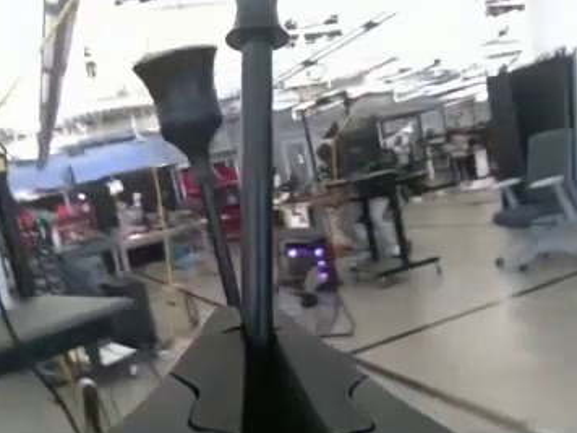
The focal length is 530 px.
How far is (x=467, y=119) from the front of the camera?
5618 millimetres

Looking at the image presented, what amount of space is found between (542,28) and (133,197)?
3.98m

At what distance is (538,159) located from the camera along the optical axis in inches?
170.86

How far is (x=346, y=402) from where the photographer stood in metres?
0.07

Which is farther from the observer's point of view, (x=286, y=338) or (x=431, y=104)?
(x=431, y=104)

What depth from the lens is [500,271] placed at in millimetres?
4186

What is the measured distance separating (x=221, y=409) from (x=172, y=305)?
182.77 inches

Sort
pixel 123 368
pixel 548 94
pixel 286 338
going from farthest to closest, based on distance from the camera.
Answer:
pixel 548 94 > pixel 123 368 > pixel 286 338

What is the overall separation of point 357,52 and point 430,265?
216.2 cm

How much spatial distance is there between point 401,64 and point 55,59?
323.1 centimetres

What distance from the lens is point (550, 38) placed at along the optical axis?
5.18 metres

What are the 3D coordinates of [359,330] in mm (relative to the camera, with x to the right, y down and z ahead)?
(432, 724, 3452)

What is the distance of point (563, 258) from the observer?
4231 millimetres

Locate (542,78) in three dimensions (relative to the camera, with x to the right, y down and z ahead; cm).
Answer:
(214.5, -117.9, 502.8)

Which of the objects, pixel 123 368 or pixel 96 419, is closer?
pixel 96 419

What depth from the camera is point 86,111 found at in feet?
15.17

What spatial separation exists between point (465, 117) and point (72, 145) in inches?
150.34

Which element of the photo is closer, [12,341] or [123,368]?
[12,341]

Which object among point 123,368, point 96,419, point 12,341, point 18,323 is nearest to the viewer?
point 12,341

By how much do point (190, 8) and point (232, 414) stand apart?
518.4cm

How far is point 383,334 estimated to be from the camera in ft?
10.79

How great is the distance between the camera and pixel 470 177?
5646mm

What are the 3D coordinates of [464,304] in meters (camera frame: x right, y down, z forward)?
(1.098, 0.564, 3.575)
